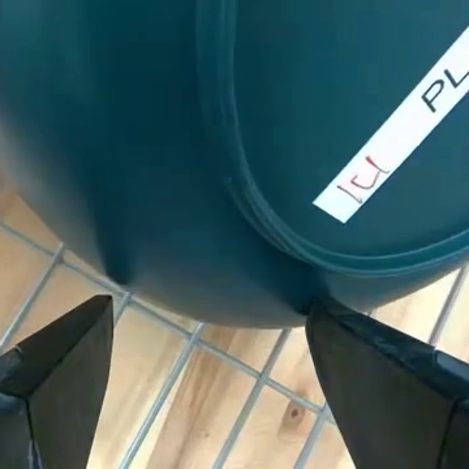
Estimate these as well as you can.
Euclidean distance to the white label at <341, 199> from fingertips (millimetres): 44
